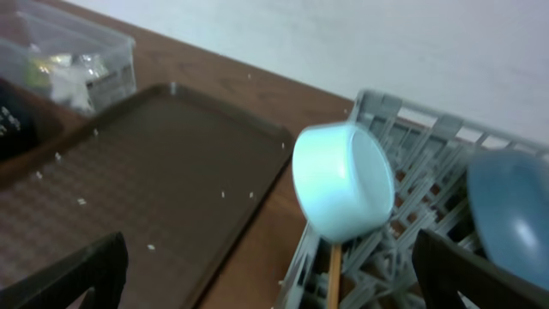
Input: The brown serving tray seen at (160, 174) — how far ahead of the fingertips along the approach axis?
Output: 27.3 cm or so.
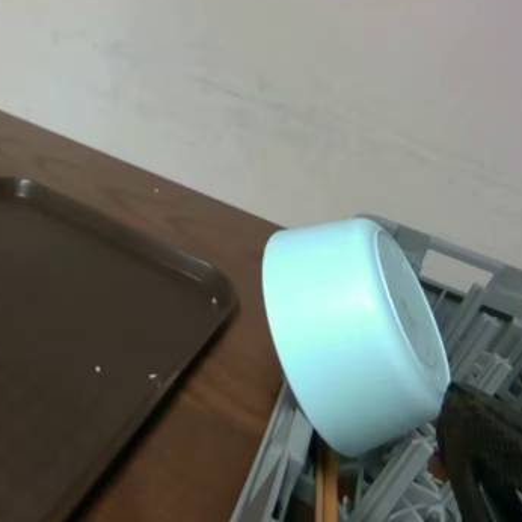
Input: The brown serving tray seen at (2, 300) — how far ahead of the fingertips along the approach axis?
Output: 25.2 cm or so.
